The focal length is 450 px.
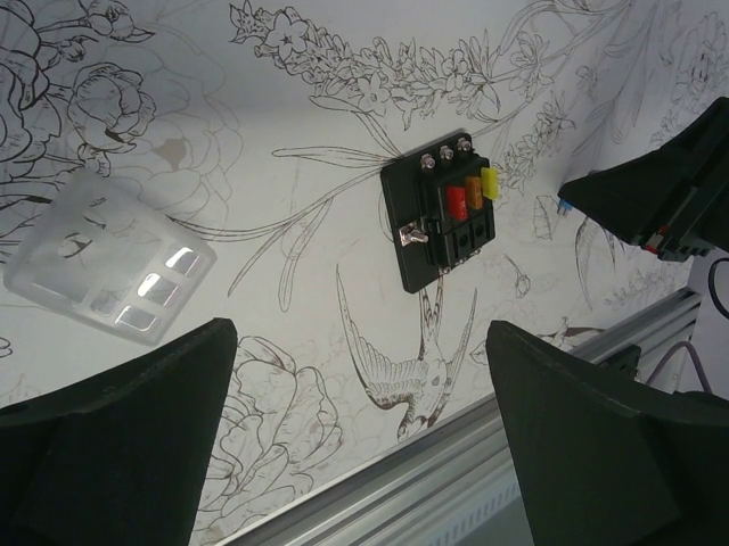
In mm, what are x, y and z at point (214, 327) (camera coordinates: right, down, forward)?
(-45, 16, 134)

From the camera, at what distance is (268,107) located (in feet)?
0.67

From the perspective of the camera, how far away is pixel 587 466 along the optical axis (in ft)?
0.27

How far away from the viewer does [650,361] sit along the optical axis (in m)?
0.61

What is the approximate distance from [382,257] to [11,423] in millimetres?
221

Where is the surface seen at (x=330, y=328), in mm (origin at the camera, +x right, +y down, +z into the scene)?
(-20, 32, 265)

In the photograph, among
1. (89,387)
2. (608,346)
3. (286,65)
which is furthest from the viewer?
(608,346)

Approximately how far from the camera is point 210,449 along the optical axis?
12.7 cm

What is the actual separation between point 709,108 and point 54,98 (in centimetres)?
34.0

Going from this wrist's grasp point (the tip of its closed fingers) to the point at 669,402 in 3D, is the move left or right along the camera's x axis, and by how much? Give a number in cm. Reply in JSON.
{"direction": "right", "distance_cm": 6.0}

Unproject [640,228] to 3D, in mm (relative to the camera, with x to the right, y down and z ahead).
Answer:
(186, -32, 299)

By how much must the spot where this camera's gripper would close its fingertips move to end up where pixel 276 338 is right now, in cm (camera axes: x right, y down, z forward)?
(-4.2, 1.7, 9.5)

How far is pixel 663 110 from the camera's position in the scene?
42.9 centimetres

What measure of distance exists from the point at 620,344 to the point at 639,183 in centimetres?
28.0

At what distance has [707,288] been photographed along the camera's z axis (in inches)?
25.46

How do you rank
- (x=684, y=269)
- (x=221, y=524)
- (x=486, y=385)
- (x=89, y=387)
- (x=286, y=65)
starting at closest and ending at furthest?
1. (x=89, y=387)
2. (x=286, y=65)
3. (x=221, y=524)
4. (x=486, y=385)
5. (x=684, y=269)

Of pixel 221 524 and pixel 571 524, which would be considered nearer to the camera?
pixel 571 524

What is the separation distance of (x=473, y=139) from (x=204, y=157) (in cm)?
17.2

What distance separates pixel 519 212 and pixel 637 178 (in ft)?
0.27

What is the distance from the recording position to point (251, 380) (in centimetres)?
24.3

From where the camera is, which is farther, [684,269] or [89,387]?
[684,269]

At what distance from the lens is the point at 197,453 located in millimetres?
116

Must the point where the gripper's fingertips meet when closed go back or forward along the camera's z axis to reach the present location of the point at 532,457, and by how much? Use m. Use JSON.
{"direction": "back", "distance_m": 0.040}

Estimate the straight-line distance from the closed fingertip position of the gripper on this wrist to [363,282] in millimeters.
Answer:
121

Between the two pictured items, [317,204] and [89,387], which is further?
[317,204]

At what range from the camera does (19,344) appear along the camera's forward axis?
174mm

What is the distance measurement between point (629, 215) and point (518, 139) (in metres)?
0.10
